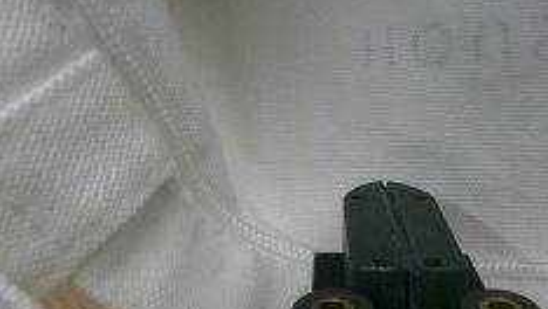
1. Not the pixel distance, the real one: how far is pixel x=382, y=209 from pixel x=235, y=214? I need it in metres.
approximately 0.04 metres
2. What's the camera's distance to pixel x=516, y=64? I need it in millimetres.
approximately 116 millimetres
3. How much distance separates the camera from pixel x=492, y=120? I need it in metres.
approximately 0.12 metres
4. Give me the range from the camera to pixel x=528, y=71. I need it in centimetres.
approximately 11 centimetres
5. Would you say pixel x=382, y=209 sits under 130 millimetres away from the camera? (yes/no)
yes
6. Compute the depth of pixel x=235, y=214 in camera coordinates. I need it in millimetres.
approximately 115 millimetres
